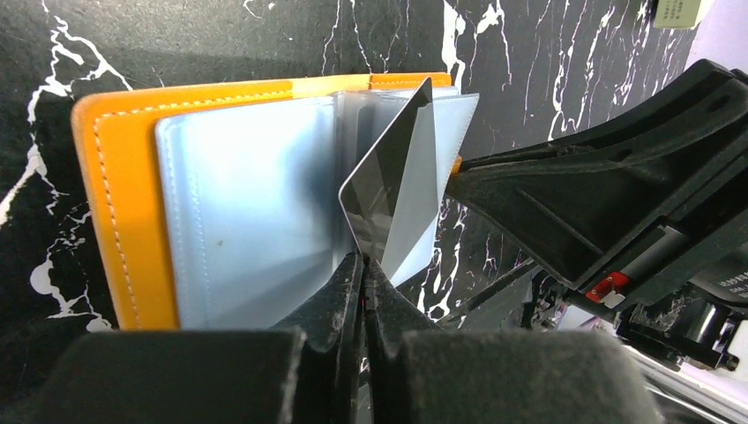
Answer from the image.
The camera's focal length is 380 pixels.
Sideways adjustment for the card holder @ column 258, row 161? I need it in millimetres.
28mm to the left
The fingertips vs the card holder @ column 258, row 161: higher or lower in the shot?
lower
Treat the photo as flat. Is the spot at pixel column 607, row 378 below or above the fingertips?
below
